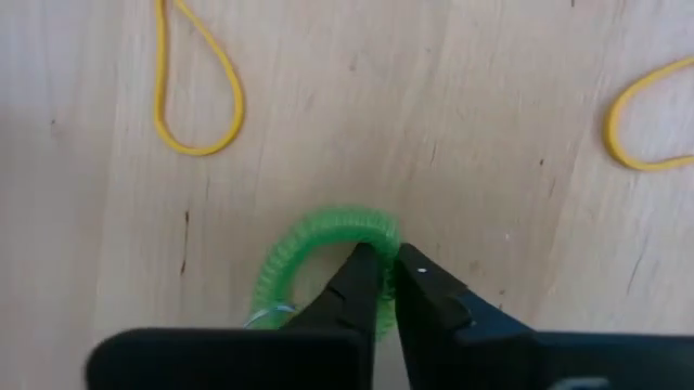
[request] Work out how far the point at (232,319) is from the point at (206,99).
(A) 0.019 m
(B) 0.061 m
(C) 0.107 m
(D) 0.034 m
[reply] (B)
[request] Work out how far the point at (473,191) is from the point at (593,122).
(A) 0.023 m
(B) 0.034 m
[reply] (B)
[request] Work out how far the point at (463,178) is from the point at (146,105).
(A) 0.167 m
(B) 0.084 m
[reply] (B)
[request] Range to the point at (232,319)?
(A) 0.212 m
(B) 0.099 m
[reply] (B)
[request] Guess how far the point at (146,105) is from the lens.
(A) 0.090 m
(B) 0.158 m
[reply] (A)
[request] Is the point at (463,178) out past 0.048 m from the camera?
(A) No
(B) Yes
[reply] (B)
